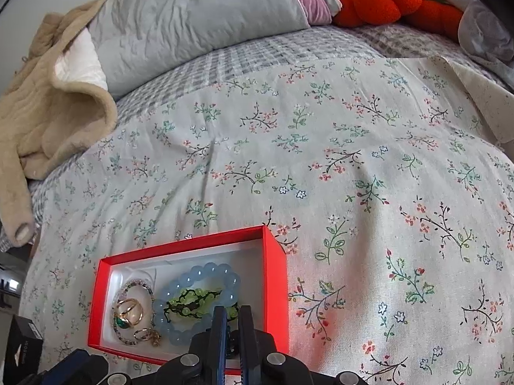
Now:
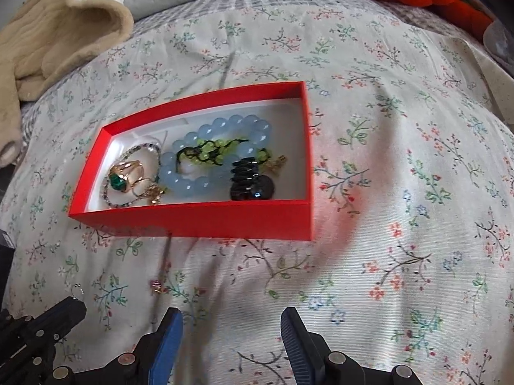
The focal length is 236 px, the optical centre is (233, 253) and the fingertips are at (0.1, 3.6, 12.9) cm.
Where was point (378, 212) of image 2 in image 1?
[350, 336]
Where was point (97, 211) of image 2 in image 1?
[111, 346]
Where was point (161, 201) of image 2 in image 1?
[160, 344]
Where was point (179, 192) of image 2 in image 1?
[172, 340]
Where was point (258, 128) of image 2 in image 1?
[229, 282]
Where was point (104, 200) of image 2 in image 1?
[115, 332]
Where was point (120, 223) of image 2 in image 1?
[131, 354]
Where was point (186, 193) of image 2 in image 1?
[177, 342]
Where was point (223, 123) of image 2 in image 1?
[199, 271]
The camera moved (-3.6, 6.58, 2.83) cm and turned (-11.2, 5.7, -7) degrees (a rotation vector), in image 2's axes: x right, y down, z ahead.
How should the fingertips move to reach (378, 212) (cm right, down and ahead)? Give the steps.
Match in image 1: (350, 336)
Lens distortion: too large to triangulate
Estimated depth ≈ 13.9 cm
Right of the camera ≈ 10.0 cm
Down from the camera ≈ -2.8 cm
From the fingertips = (right, down, depth) − fingertips = (10.0, -2.8, 13.9) − (0.1, 3.6, 12.9) = (9.9, -6.4, 1.0) cm
Between the fingers? no
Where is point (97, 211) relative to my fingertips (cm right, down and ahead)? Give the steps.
Match in image 1: (111, 346)
Lens distortion: too large to triangulate
Estimated depth ≈ 14.6 cm
Right of the camera ≈ -9.7 cm
Down from the camera ≈ -3.0 cm
From the fingertips = (right, down, depth) − fingertips = (-9.7, -3.0, 14.6) − (0.1, 3.6, 12.9) = (-9.8, -6.6, 1.7) cm
Between the fingers? no
